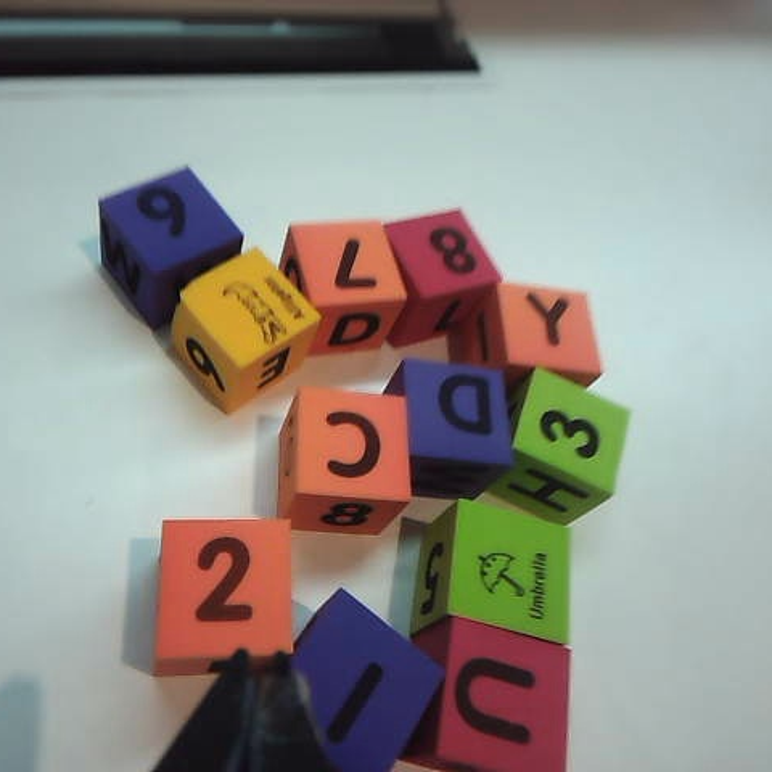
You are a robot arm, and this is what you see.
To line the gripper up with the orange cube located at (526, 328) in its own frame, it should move 10.5 cm right and 7.3 cm down.
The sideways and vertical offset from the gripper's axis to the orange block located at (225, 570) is 3.1 cm left and 11.4 cm down.
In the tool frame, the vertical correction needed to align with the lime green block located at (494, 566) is 13.0 cm down.
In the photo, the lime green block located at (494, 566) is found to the right of the gripper.
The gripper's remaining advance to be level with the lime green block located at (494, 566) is 16.3 cm.
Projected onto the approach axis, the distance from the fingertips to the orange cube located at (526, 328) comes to 27.2 cm.
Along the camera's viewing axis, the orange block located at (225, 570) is 27.4 cm out.
